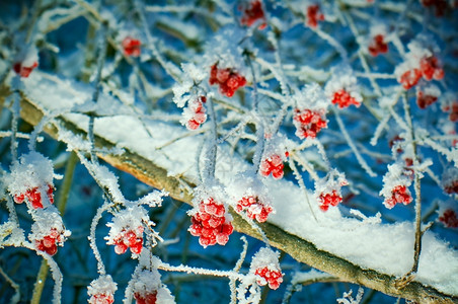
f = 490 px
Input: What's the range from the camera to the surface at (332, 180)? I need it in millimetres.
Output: about 342 millimeters
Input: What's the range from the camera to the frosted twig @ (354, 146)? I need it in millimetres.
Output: about 427 millimeters
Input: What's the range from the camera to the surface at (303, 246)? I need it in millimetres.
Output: about 378 millimeters
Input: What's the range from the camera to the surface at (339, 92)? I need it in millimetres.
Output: about 377 millimeters
